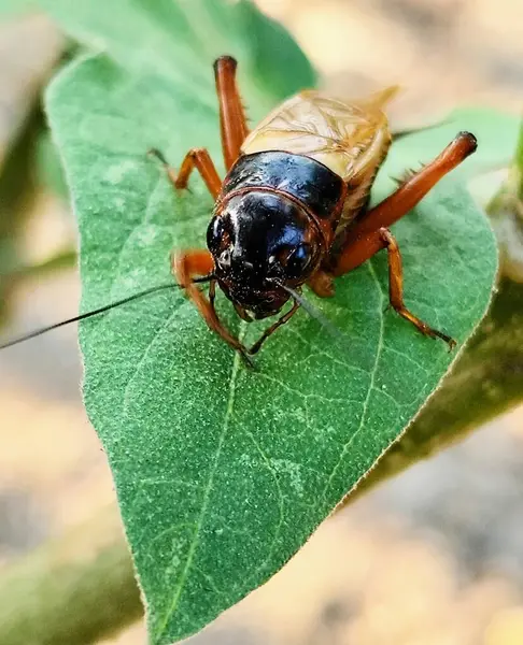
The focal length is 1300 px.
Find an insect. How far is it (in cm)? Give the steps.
Pixel: (297, 204)
Edge pixels: (187, 291), (468, 133)
Size in the image = sqrt((468 - 187)^2 + (291 - 133)^2) = 322 px
True size ≈ 1.8 cm
Depth = focal length * true size / size in the image = 1300 * 1.8 / 322 = 7.3 cm
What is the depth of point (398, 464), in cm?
6.4
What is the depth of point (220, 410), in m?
0.057
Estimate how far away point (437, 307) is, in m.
0.063
